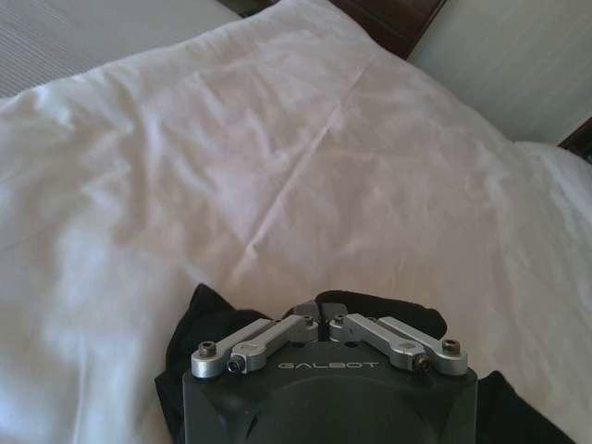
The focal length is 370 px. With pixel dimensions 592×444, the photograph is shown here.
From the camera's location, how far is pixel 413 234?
1.728 ft

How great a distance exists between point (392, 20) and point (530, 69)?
1.22 m

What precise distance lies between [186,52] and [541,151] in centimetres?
137.6

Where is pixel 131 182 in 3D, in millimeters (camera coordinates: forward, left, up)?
(336, 154, 40)

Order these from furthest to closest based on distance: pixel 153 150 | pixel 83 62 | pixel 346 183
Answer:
pixel 83 62
pixel 346 183
pixel 153 150

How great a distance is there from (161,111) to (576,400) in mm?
644

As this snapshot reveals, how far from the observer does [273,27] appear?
2.847 ft

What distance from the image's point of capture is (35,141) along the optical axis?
31.6cm

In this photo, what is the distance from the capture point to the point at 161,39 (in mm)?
910

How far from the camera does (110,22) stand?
847 millimetres

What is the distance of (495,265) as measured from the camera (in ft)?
1.94

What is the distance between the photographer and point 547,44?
2.68 meters

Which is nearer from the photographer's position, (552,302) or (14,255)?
(14,255)

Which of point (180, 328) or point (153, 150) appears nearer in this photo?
point (180, 328)

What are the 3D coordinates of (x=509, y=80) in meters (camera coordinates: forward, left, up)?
(2.873, -1.680, 1.148)

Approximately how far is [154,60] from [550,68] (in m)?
3.24

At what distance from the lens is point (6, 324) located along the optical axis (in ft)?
0.70
